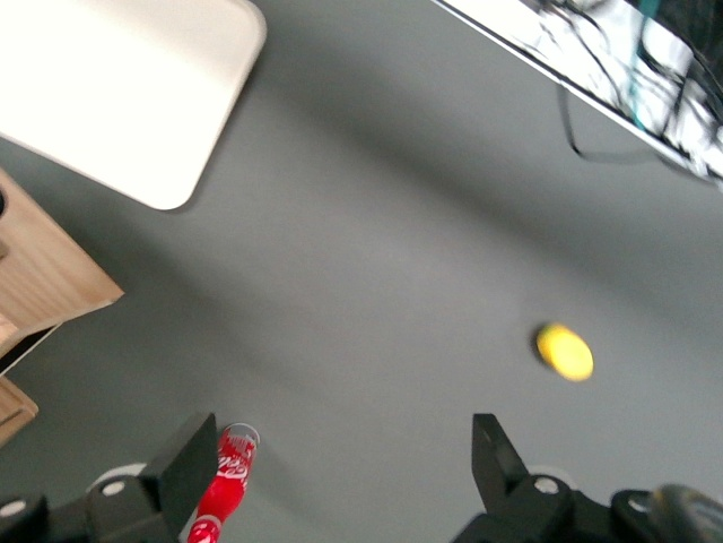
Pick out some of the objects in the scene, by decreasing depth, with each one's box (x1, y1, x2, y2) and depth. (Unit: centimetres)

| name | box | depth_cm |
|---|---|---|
| yellow ball | [537, 324, 594, 381] | 60.9 |
| red soda can | [188, 423, 260, 543] | 57.0 |
| white tabletop | [0, 0, 265, 209] | 51.8 |
| wooden drawer cabinet | [0, 171, 122, 445] | 31.6 |

